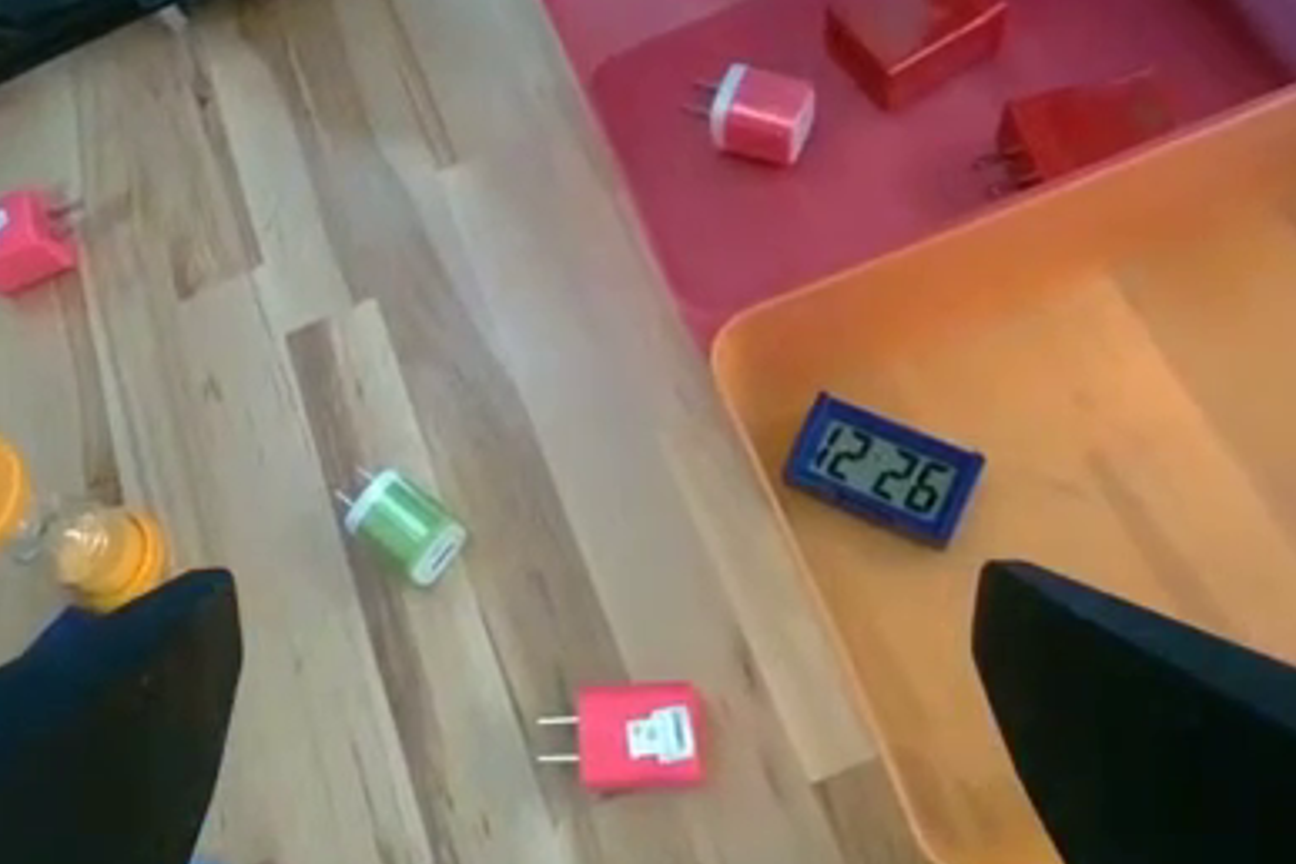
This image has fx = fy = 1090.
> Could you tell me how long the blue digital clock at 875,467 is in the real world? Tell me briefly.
About 6.1 cm.
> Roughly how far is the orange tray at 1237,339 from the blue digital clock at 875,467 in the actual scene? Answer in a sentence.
I'd say 13.7 cm.
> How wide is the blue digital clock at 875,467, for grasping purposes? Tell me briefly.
3.4 cm wide.
